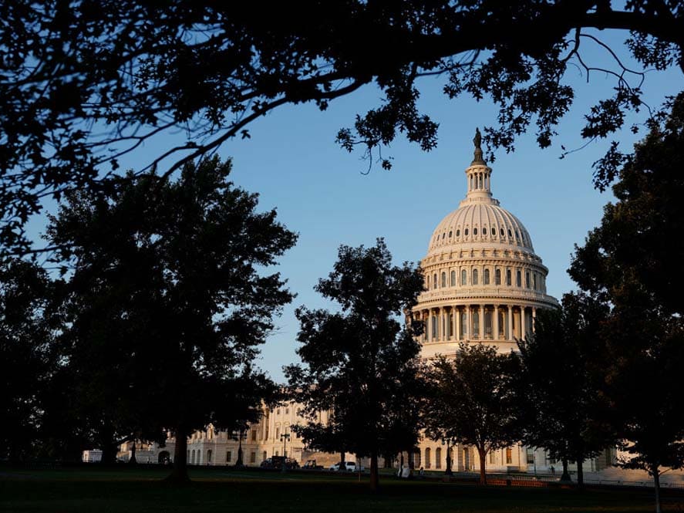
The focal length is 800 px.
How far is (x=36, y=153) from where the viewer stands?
10573mm

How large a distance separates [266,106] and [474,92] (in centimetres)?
616

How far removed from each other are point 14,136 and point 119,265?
2.69 m

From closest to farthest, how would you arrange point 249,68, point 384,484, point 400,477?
point 249,68 < point 384,484 < point 400,477

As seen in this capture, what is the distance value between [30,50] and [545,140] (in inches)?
380

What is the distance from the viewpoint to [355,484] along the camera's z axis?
4952 centimetres

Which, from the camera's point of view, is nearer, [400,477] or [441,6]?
[441,6]

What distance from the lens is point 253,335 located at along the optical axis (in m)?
43.1

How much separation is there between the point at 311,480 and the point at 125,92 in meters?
46.1

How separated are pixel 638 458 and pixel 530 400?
17.5 meters

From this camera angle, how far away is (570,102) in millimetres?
15976

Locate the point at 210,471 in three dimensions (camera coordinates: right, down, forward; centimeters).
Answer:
(-1202, 1974, 7351)

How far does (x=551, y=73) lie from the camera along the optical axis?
51.6ft

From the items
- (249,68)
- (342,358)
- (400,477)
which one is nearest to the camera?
(249,68)

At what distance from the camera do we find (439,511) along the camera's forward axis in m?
28.2

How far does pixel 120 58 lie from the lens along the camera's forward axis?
1092 centimetres

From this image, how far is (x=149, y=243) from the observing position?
1342 centimetres

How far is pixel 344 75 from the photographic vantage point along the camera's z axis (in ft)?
37.7

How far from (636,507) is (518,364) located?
26.9 meters

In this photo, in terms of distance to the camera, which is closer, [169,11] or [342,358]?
[169,11]

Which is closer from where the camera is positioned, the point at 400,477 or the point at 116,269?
the point at 116,269

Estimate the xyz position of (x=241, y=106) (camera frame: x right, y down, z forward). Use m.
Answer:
(-1.59, -2.37, 12.70)

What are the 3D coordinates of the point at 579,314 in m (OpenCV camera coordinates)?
(14.74, 3.59, 49.36)
